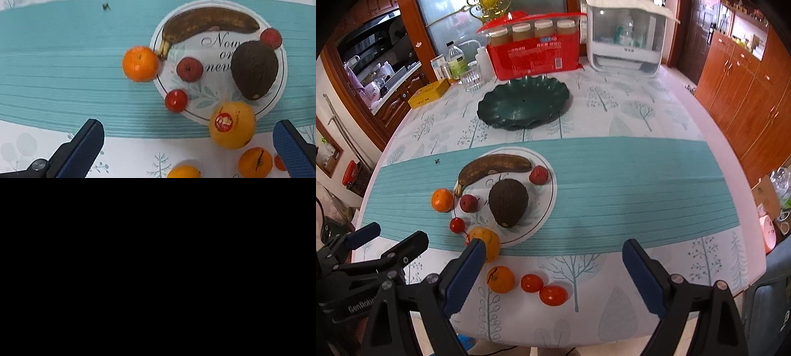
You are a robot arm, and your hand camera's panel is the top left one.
Checking: how far is the orange mandarin seen at column 141, row 63 from my camera right now?
[A] 9.3 cm
[B] 23.8 cm
[C] 14.9 cm
[D] 5.8 cm
[B] 23.8 cm
How wide is the orange mandarin seen at column 141, row 63, for grasping purposes?
[A] 4.6 cm
[B] 8.7 cm
[A] 4.6 cm
The red sticker seen at column 223, row 123 and the table seen at column 53, row 68: which of them is farther from the lens?
[A] the red sticker
[B] the table
[B] the table
the glossy red cherry tomato seen at column 176, row 100 broader than 6 cm
[A] No
[B] Yes
[A] No
